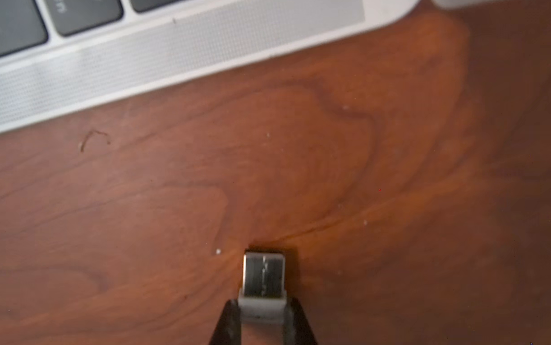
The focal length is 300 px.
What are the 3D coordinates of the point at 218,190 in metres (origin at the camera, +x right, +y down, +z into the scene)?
(-0.017, 0.005, 0.089)

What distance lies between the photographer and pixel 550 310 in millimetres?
103

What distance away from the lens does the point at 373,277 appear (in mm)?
100

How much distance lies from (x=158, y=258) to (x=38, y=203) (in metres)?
0.039

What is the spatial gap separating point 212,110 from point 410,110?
5.3cm

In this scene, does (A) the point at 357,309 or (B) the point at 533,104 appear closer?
(B) the point at 533,104

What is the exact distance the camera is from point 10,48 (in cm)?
6.8

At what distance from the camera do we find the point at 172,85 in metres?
0.078

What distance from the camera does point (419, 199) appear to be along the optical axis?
3.54 inches

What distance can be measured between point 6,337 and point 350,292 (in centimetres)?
12.1

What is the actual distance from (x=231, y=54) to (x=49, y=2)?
0.141 ft

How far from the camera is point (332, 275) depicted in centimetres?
10.0

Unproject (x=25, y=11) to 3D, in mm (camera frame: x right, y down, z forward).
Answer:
(-58, -35, 66)

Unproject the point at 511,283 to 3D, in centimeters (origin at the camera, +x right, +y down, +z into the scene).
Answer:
(7.3, 3.2, 10.0)

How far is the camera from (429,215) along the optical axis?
0.092 m

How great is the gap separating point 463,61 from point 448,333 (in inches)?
3.24

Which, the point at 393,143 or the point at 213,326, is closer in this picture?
the point at 393,143

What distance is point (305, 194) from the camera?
9.0cm

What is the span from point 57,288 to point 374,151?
0.358ft

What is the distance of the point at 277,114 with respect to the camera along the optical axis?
0.266ft

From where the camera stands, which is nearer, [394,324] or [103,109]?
[103,109]
